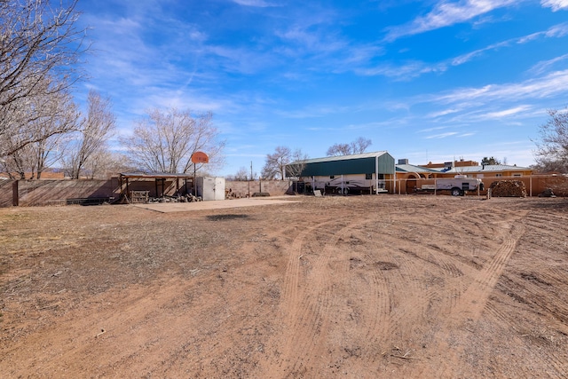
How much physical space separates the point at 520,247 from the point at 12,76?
1018 cm

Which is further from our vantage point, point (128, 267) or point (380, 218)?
point (380, 218)

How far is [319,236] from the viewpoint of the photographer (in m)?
8.02

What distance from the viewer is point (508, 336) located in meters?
2.87

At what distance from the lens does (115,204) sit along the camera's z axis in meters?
20.9

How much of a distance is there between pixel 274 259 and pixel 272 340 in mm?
2921

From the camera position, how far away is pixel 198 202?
22812mm

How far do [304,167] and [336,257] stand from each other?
34485mm

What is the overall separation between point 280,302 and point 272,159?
52.8 m

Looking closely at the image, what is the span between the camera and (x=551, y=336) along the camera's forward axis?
285 cm

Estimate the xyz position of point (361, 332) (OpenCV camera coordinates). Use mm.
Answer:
(824, 1517, 3006)

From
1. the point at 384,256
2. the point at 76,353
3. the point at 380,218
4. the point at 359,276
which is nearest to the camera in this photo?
the point at 76,353

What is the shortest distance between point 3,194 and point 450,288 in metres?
24.4

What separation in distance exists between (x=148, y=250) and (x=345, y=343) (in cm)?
526

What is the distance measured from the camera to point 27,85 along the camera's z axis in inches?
179

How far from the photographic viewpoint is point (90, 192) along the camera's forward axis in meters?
21.2

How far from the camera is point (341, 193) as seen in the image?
33.3 metres

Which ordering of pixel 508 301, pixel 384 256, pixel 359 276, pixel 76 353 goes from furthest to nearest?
pixel 384 256 > pixel 359 276 > pixel 508 301 > pixel 76 353

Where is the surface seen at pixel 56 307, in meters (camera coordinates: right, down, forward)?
(-2.88, 1.49, 3.59)

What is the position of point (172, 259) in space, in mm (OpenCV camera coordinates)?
(-2284, 1437, 5805)

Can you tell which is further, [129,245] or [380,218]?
[380,218]

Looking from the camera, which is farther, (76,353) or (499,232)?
(499,232)

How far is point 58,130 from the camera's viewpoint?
582cm
